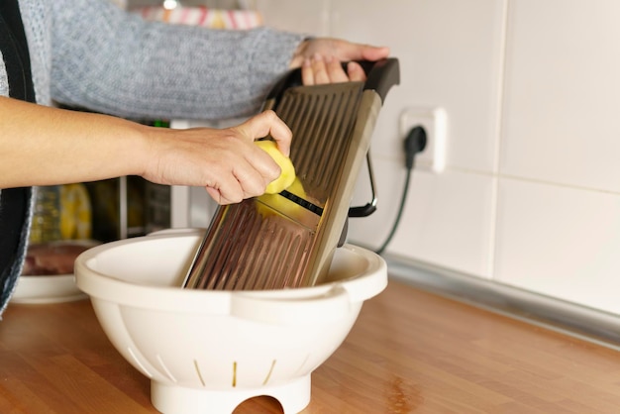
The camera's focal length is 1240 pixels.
I need the depth offset of the black plug at (x=414, y=145) relative to the yellow potato at (x=283, y=165), please. (Unit: feet) Return JSON.
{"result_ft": 1.2}
For this image, determine the depth of the mandoline slicer. (Unit: feet) Return JSON.
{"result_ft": 4.4}
Measure the black plug at (x=414, y=145) to the mandoline slicer at (x=312, y=197), straight line. (Unit: feet) Return JSON.
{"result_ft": 1.2}
What's the range from the camera to the surface at (x=613, y=273)? (Unit: feet) Return JSON.
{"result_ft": 4.8}
how far away is the surface at (x=285, y=255) from the camera in this shot
(Unit: feet) Return JSON.
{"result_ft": 4.4}
